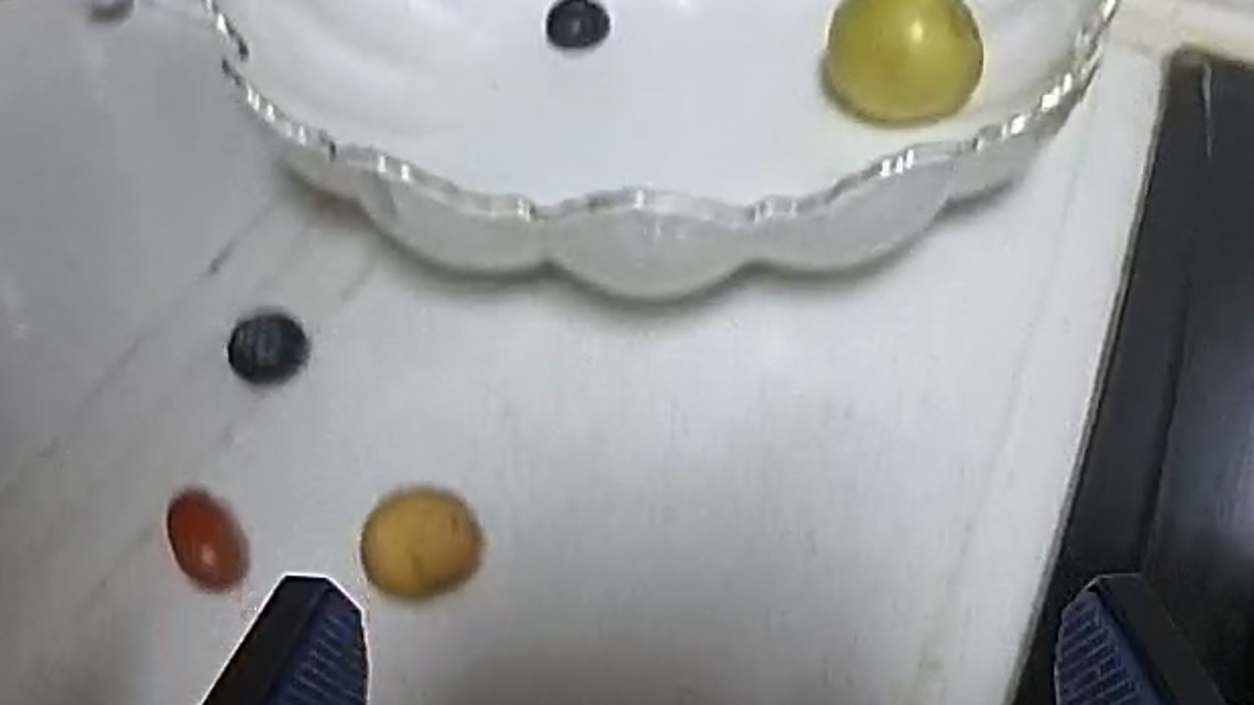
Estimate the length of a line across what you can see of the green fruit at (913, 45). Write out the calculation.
Real size ≈ 4.7 cm
Opposite edges: (826, 45), (982, 45)
Size in the image = 982 - 826 = 156 px
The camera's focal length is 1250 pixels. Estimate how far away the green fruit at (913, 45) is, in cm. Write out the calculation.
Depth = focal length * real size / size in the image = 1250 * 4.7 / 156 = 37.7 cm
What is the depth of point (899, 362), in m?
0.325
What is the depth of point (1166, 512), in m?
0.281
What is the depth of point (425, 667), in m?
0.261
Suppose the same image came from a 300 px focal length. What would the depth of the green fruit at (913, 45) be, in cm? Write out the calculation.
Depth = focal length * real size / size in the image = 300 * 4.7 / 156 = 9.0 cm
